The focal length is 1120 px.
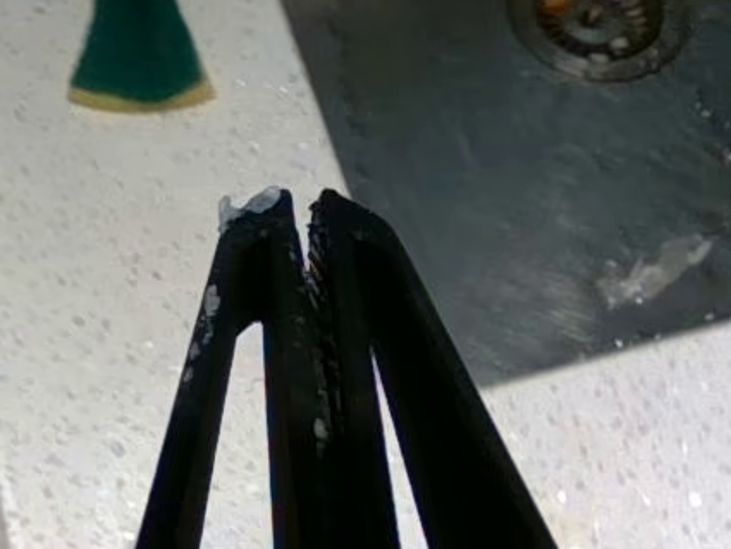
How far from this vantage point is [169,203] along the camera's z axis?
17.60 inches

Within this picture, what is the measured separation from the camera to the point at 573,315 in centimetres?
68.8

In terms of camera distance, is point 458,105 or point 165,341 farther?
point 458,105

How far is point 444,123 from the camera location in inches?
28.23

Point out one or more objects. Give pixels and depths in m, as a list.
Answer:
- green sponge (136, 4): 0.454 m

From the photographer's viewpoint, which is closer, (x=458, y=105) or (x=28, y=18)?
(x=28, y=18)

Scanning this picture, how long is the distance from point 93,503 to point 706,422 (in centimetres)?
22.6

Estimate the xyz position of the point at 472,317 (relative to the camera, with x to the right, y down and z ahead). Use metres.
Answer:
(0.060, 0.025, 0.676)

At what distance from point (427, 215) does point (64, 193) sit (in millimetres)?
294

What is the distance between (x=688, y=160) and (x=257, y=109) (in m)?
0.366

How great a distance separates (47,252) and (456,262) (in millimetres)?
308

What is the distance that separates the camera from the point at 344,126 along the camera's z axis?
0.702 metres

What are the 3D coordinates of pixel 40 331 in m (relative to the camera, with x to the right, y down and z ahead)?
(-0.128, 0.022, 0.425)

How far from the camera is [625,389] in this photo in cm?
43.0

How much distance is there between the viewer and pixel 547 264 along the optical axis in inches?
27.42

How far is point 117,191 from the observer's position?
44.8 centimetres

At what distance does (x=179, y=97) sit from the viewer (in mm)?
459
